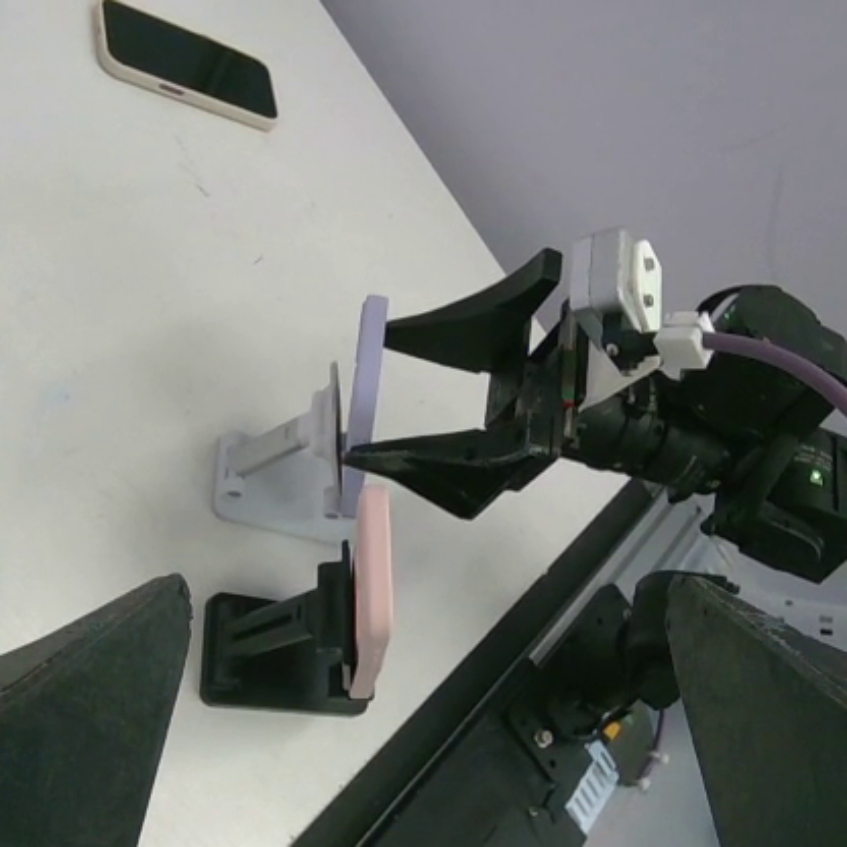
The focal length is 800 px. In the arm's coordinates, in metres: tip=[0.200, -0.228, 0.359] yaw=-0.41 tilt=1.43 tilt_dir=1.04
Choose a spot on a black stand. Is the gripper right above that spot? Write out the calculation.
Black stand: pixel (253, 662)
Going straight down, the gripper lands at: (4, 805)
Error right in the image ≈ 0.118 m
Error up in the image ≈ 0.092 m
Image right, in the arm's axes = (cos(yaw), sin(yaw)) = (cos(-0.41), sin(-0.41)) = (0.917, -0.399)
Image up, in the arm's axes = (-sin(yaw), cos(yaw)) = (0.399, 0.917)
Move = error right * image right + error up * image up = 0.118 * (0.917, -0.399) + 0.092 * (0.399, 0.917) = (0.145, 0.037) m
New position = tip + move = (0.200, -0.228) + (0.145, 0.037) = (0.345, -0.191) m
Length of the move = sqrt(0.145^2 + 0.037^2) = 0.150 m
Lined up (within 0.02 m)? 0.150 >= 0.02, so no
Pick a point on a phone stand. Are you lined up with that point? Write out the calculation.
Phone stand: pixel (279, 479)
Going straight down, the gripper lands at: (4, 805)
Error right in the image ≈ 0.125 m
Error up in the image ≈ 0.225 m
Image right, in the arm's axes = (cos(yaw), sin(yaw)) = (cos(-0.41), sin(-0.41)) = (0.917, -0.399)
Image up, in the arm's axes = (-sin(yaw), cos(yaw)) = (0.399, 0.917)
Move = error right * image right + error up * image up = 0.125 * (0.917, -0.399) + 0.225 * (0.399, 0.917) = (0.204, 0.156) m
New position = tip + move = (0.200, -0.228) + (0.204, 0.156) = (0.404, -0.072) m
Length of the move = sqrt(0.204^2 + 0.156^2) = 0.257 m
Lined up (within 0.02 m)? 0.257 >= 0.02, so no
